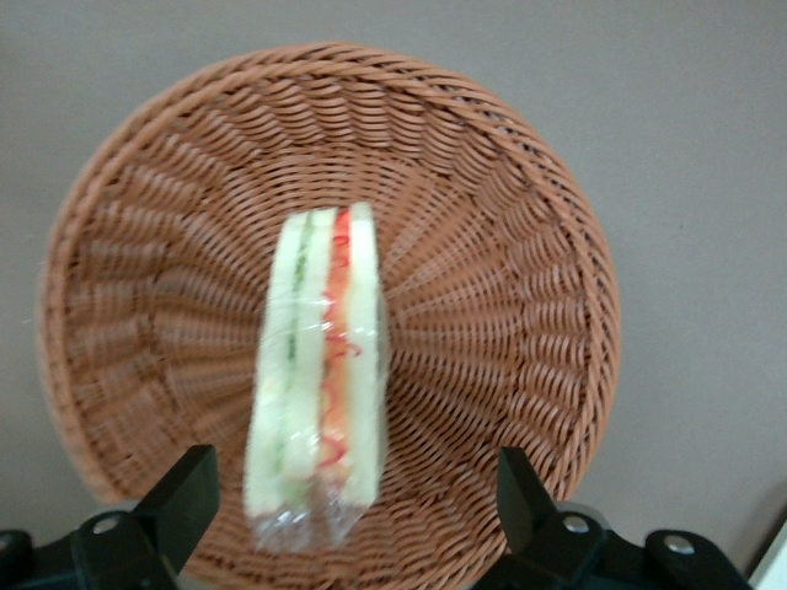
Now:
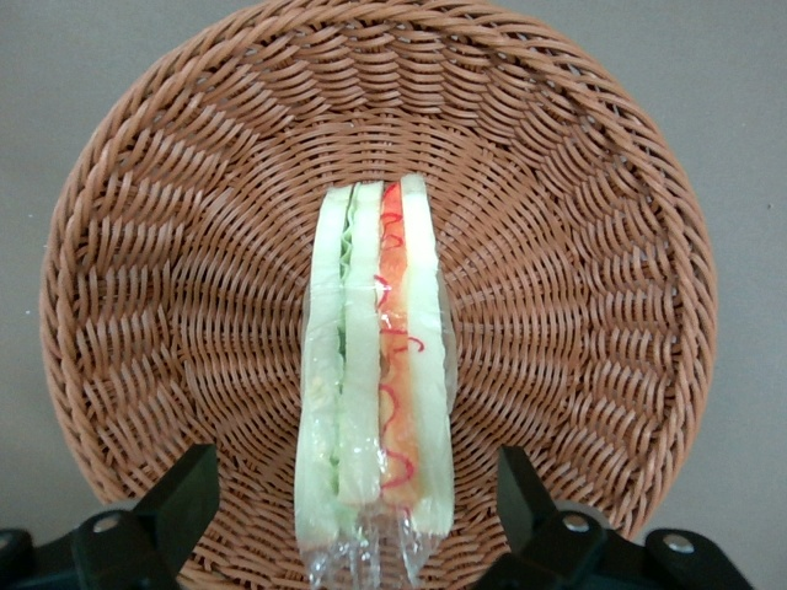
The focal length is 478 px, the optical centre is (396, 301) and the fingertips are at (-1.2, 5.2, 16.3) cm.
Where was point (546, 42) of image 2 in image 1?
[469, 93]
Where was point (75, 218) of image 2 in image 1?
[67, 241]
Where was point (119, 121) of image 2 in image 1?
[106, 158]
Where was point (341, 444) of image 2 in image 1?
[285, 432]
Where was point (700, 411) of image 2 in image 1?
[608, 406]
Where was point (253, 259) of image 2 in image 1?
[226, 274]
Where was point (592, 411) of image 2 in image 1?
[524, 407]
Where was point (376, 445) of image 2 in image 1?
[315, 432]
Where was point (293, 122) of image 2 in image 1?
[260, 154]
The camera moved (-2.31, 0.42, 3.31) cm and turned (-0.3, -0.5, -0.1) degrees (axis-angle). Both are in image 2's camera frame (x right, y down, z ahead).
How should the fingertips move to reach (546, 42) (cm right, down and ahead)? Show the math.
Match in image 1: (469, 93)
Lens distortion: small
With the camera's turn undone = (469, 93) rotated by (0.3, 0.5, 0.1) degrees = (474, 90)
Shift in x = 474 - 546 = -72 px
Pixels from centre = 474 - 396 = 78 px
Depth = (focal length * move right - pixels from centre * move ahead) / shift = (478 * (-2.31) - 78 * 3.31) / (-72) = (-1104.18 - 258.18) / (-72) = -1362.36 / (-72) = 18.9 cm
Right of the camera = (x - centre x) * depth / focal length = (546 - 396) * 18.9 / 478 = 5.9 cm
Down from the camera = (y - centre y) * depth / focal length = (42 - 301) * 18.9 / 478 = -10.2 cm
Offset = (right, down, depth) - fingertips = (5.9, -10.2, 18.9) - (-1.2, 5.2, 16.3) = (7.1, -15.4, 2.6) cm
Between the fingers? no
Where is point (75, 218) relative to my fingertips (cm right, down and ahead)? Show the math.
Match in image 1: (67, 241)
Lens distortion: small
With the camera's turn undone = (67, 241) rotated by (0.3, 0.5, 0.1) degrees = (73, 238)
Shift in y = 238 - 218 = 20 px
Pixels from centre = 238 - 301 = -63 px
Depth = (focal length * move down - pixels from centre * move ahead) / shift = (478 * 0.42 - (-63) * 3.31) / 20 = (200.76 - (-208.53)) / 20 = 409.29 / 20 = 20.5 cm
Right of the camera = (x - centre x) * depth / focal length = (75 - 396) * 20.5 / 478 = -13.8 cm
Down from the camera = (y - centre y) * depth / focal length = (218 - 301) * 20.5 / 478 = -3.6 cm
Offset = (right, down, depth) - fingertips = (-13.8, -3.6, 20.5) - (-1.2, 5.2, 16.3) = (-12.6, -8.8, 4.2) cm
Between the fingers? no
